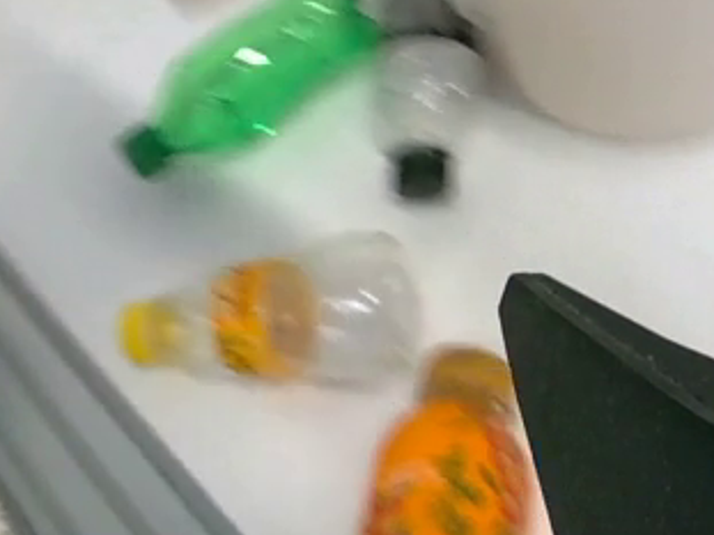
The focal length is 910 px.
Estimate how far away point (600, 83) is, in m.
0.406
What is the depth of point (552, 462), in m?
0.127
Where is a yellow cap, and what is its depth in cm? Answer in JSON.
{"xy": [145, 324], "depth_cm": 44.2}
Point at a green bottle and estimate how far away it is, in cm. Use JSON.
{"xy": [233, 90], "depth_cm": 50.1}
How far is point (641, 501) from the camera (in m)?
0.098
